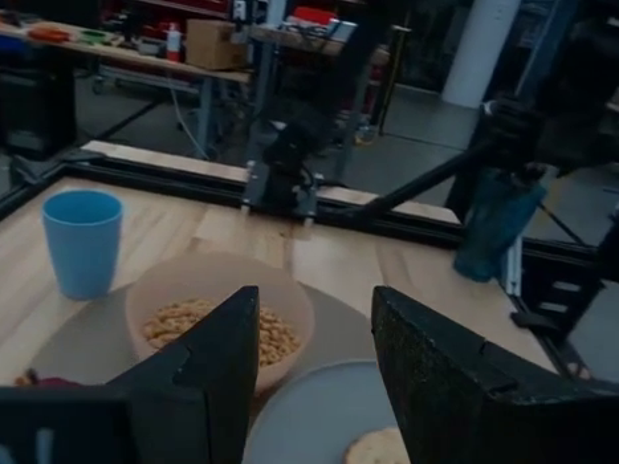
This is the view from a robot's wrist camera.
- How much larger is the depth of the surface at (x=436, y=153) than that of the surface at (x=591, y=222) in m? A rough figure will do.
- 0.9 meters
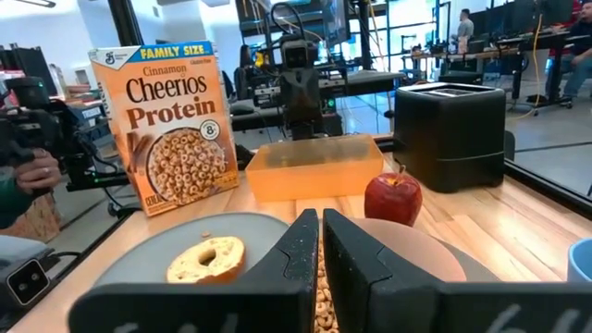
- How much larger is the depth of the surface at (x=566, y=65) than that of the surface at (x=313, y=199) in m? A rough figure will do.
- 3.3 meters
